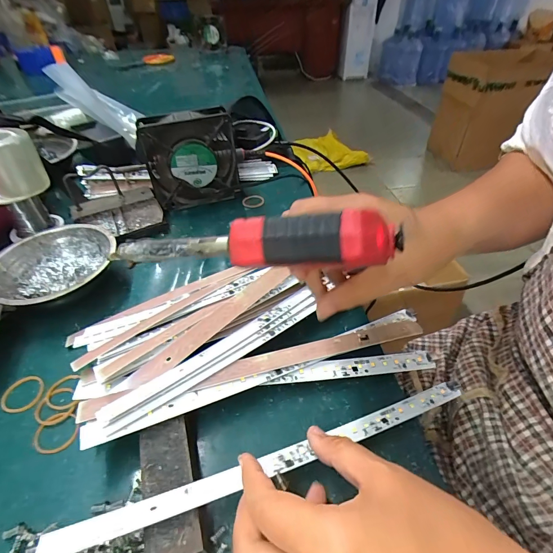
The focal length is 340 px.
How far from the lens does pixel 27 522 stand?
0.705ft

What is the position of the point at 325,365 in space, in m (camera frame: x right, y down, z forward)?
(0.041, 0.074, 0.280)

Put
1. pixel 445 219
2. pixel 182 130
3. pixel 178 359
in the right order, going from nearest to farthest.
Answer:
pixel 445 219 → pixel 178 359 → pixel 182 130

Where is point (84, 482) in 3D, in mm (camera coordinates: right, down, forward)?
(-132, 142, 233)

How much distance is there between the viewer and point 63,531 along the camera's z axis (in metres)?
0.187

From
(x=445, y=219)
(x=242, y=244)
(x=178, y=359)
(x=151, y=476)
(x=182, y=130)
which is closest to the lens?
(x=242, y=244)

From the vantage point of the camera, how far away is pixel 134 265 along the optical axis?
402 millimetres

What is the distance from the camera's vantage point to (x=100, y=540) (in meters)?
0.183

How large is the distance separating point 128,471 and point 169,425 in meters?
0.042

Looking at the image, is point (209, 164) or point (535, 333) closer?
point (535, 333)

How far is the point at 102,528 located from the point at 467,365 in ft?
0.997

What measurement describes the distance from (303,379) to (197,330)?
0.097 metres

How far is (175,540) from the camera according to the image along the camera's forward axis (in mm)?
192

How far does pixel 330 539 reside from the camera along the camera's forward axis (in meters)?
0.144

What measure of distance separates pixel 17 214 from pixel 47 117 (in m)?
0.450

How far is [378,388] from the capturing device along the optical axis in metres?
0.275

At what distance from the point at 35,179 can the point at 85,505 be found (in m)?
0.379

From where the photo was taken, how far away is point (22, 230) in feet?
1.479

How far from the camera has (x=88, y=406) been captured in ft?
0.810

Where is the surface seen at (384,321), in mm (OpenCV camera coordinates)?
(101, 42, 314)

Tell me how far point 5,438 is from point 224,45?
5.782 feet

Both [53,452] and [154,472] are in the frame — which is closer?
[154,472]

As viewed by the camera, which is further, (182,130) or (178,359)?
(182,130)
